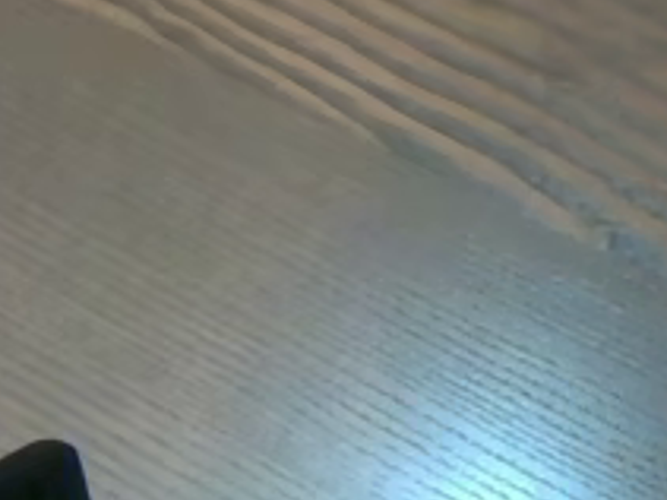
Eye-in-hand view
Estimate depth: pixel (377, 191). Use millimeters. 329
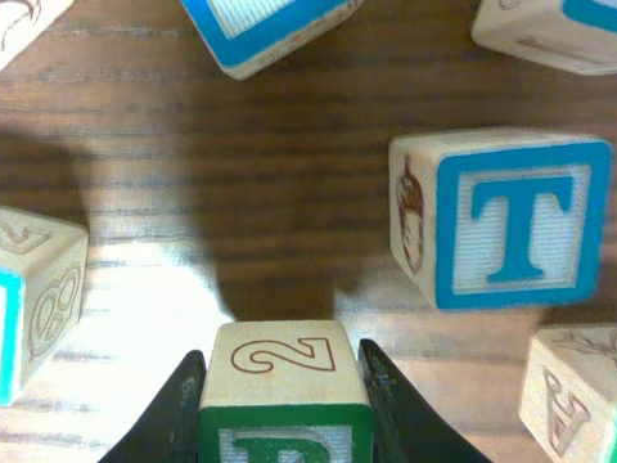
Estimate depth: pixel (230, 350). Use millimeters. 81
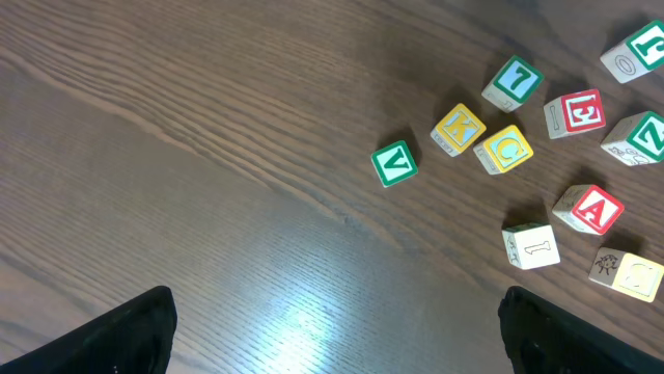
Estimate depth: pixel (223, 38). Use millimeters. 334
